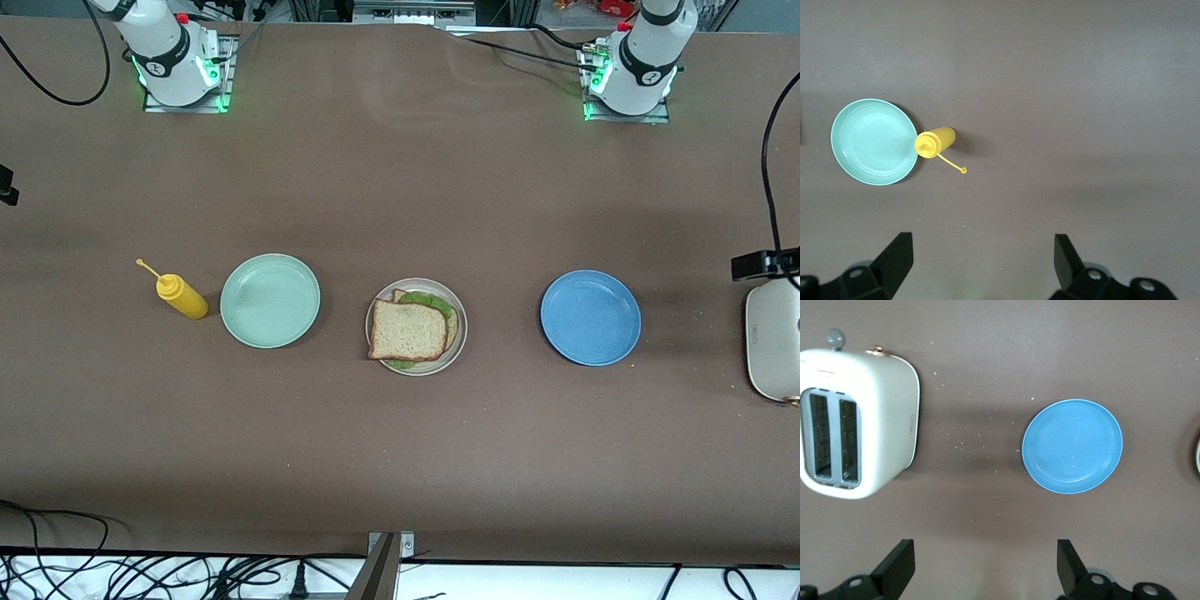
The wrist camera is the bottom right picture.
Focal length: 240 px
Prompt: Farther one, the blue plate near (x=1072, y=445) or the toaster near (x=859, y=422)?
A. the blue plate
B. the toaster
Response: A

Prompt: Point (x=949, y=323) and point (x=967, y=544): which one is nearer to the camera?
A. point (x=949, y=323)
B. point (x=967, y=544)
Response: A

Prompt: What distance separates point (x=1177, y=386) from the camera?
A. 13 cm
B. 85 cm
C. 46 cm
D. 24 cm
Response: C

